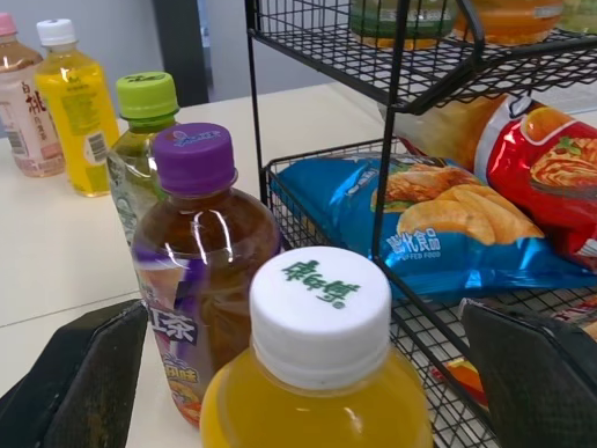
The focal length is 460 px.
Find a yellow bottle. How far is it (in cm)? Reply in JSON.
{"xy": [317, 445], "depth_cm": 10.0}
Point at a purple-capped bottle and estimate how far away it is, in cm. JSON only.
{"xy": [199, 258], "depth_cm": 17.0}
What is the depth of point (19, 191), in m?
0.472
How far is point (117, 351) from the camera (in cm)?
8.2
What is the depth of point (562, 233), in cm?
24.6
